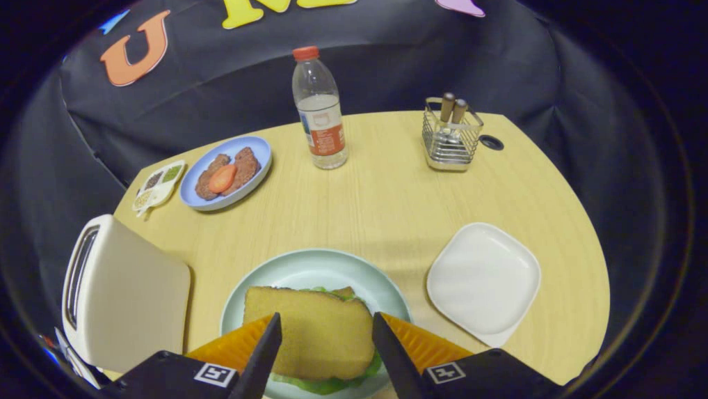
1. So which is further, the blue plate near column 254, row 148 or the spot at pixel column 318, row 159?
the blue plate near column 254, row 148
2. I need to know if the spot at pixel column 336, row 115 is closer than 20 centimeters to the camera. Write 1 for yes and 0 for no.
0
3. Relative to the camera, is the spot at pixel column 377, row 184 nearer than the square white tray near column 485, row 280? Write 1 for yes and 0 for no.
0
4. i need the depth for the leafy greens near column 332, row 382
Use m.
around 0.128 meters
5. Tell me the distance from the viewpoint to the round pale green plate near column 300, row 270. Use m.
around 0.234 meters
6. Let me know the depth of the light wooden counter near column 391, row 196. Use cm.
around 32.8 centimeters
